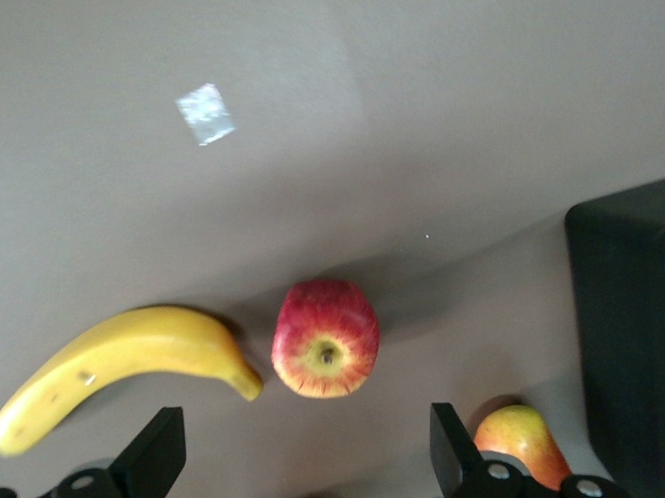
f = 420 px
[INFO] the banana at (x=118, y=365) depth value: 26.0cm
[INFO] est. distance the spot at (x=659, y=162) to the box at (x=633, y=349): 12.9cm
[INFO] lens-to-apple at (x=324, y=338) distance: 23.5cm
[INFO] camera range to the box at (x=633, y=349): 23.7cm
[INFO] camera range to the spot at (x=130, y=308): 28.7cm
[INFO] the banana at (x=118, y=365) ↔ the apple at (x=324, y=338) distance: 13.5cm
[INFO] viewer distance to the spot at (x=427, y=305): 29.5cm
